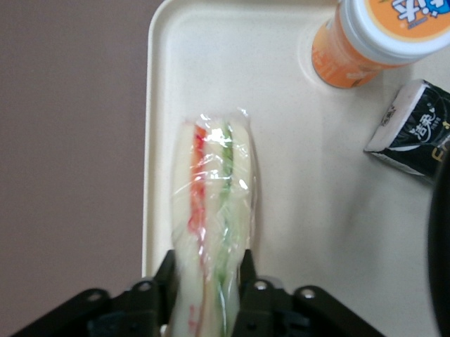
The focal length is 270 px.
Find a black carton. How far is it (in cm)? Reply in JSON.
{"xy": [414, 130], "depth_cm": 16.7}
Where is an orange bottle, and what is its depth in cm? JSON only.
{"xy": [369, 39], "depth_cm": 11.7}
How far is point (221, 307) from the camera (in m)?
0.119
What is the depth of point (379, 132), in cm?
18.8
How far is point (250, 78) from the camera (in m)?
0.199
